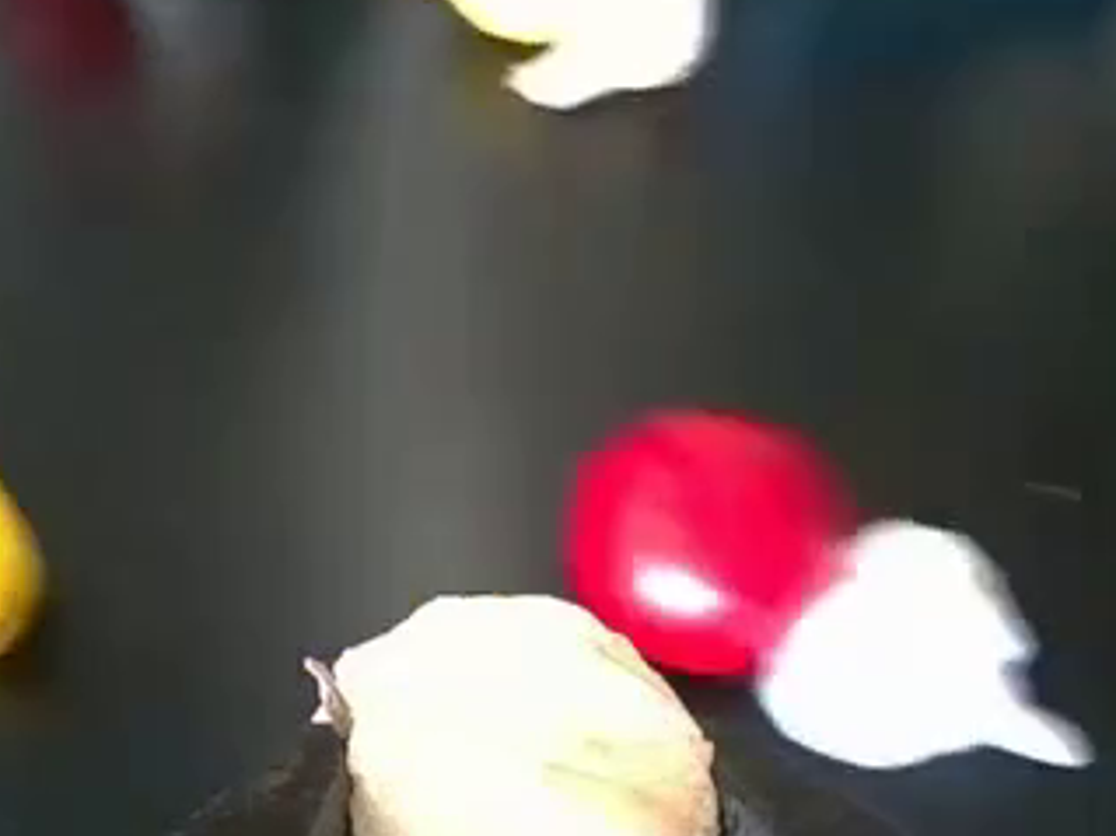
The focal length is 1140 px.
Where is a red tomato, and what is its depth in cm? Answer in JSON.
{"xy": [708, 522], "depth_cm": 27.1}
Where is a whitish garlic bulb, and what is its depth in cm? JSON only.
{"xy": [530, 753], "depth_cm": 9.7}
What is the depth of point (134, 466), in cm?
33.7
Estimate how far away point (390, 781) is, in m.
0.098
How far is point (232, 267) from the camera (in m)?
0.365
